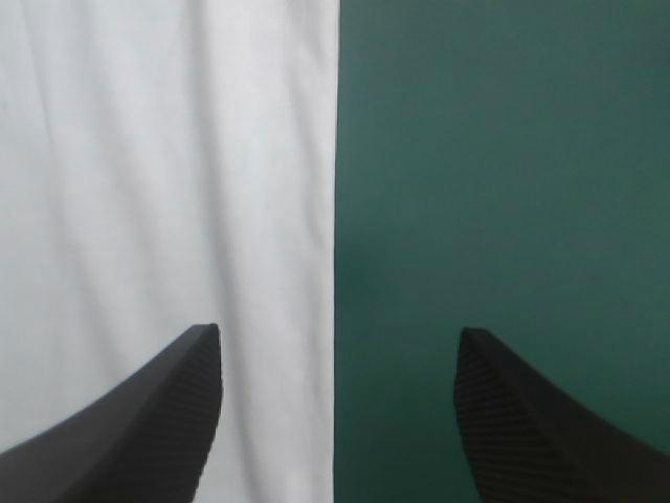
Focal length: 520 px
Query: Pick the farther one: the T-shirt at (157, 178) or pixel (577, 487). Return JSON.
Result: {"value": "T-shirt at (157, 178)"}
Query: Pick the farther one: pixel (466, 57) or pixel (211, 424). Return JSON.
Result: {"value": "pixel (466, 57)"}
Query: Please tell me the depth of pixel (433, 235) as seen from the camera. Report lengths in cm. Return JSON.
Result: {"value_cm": 24.9}
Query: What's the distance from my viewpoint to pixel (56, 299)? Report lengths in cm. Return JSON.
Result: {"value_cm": 23.3}
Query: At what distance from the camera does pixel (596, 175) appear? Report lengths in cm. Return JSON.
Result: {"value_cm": 25.4}
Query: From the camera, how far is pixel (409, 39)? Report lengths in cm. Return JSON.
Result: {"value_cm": 24.3}
